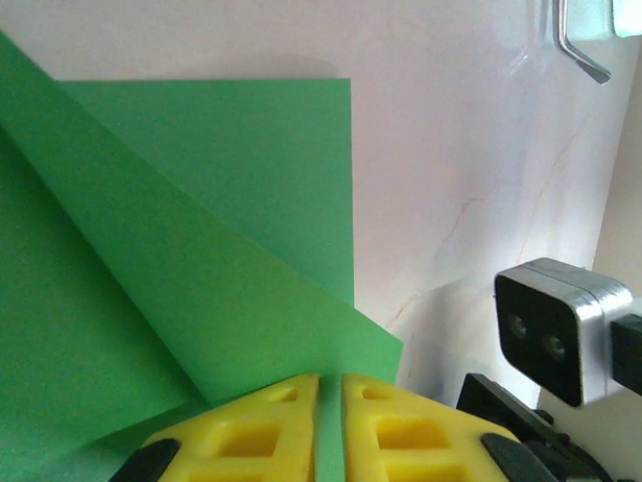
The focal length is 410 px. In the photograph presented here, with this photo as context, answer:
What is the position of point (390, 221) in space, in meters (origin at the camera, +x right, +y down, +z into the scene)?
(0.024, -0.007, 0.139)

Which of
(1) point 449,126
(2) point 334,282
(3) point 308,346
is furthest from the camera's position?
(1) point 449,126

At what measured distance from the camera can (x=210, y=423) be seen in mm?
69

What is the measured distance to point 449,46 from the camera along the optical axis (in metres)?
0.14

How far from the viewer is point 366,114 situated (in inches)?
4.66

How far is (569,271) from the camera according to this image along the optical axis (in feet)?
0.49

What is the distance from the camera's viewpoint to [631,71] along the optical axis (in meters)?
0.43

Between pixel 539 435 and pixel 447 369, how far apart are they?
5.5 cm

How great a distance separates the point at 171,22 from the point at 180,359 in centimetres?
6.0

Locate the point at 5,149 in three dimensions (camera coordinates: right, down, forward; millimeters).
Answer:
(-44, -13, 56)

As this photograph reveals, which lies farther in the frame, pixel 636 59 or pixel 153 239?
pixel 636 59

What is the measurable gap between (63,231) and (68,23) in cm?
3.1

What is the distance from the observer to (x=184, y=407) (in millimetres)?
82

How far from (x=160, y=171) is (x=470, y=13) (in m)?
0.14

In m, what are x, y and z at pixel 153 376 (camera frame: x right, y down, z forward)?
(-0.031, 0.025, 0.077)

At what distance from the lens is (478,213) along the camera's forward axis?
0.20m

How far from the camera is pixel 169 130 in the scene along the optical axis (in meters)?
0.08

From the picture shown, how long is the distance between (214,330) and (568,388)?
5.15 inches

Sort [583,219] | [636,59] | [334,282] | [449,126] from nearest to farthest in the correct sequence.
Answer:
[334,282] < [449,126] < [583,219] < [636,59]

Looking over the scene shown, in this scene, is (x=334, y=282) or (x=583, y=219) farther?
(x=583, y=219)

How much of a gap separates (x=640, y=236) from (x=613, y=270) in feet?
0.18

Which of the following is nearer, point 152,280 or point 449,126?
point 152,280

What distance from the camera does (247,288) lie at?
7.7cm
